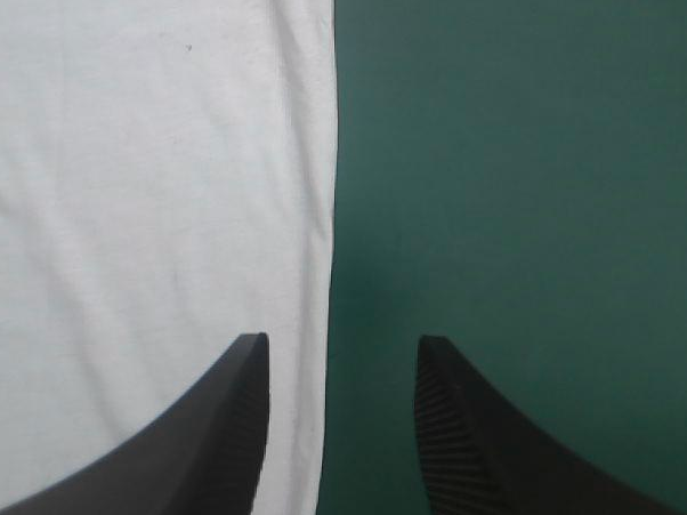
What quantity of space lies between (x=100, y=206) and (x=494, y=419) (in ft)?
0.87

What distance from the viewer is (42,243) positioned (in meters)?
0.30

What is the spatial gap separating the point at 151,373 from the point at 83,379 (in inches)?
1.38

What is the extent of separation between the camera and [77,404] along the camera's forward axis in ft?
0.98

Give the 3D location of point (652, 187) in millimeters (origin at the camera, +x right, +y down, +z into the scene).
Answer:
(168, -38, 310)

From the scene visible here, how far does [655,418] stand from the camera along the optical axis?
313mm

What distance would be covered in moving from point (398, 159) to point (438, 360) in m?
0.21

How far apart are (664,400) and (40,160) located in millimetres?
357

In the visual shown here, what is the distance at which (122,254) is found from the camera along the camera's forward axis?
11.78 inches

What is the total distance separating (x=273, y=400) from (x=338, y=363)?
3.9cm

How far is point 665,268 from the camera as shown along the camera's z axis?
311mm

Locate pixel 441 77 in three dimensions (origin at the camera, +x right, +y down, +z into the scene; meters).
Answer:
(0.053, -0.099, 0.305)

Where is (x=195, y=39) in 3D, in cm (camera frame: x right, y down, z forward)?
(-8.0, -11.7, 29.9)

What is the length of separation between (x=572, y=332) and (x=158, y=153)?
0.797 ft

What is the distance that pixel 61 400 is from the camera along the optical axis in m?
0.30

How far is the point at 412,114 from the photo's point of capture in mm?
305

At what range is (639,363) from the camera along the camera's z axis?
312mm

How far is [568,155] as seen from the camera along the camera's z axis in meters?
0.31
